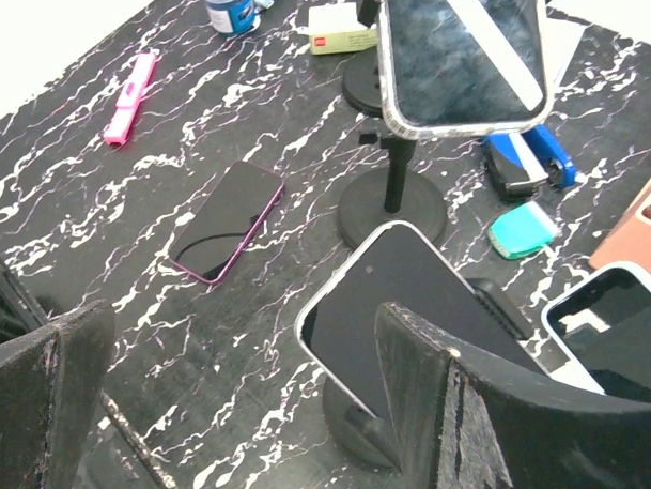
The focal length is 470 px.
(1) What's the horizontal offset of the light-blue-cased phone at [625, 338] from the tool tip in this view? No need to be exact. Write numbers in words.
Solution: Ten inches right.
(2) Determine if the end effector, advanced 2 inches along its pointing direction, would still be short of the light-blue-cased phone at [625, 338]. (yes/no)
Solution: Yes.
